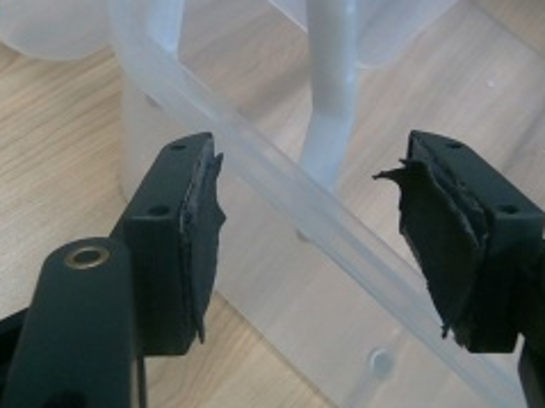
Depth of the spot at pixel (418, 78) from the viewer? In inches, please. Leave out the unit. 12.3
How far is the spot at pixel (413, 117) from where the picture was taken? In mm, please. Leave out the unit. 294
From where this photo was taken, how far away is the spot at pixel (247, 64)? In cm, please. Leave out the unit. 27.7
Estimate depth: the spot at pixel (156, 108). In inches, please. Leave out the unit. 5.9
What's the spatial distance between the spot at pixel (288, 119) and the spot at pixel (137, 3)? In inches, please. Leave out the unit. 5.4
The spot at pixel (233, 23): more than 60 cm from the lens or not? no
